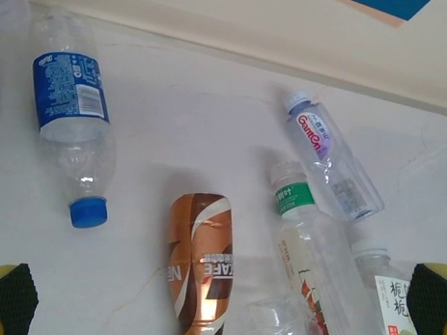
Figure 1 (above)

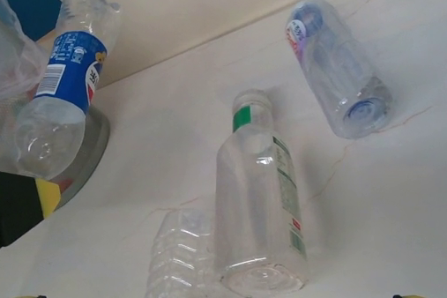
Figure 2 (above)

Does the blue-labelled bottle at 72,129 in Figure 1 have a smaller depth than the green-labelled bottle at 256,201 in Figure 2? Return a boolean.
False
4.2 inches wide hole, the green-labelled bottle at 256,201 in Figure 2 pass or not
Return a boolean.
True
